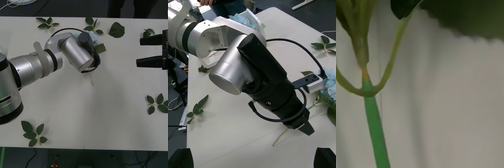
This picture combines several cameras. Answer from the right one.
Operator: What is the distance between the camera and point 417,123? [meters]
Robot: 0.135
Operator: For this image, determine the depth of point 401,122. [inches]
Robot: 5.3
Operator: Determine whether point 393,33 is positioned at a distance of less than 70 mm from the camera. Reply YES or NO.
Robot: NO
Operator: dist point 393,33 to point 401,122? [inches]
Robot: 1.4
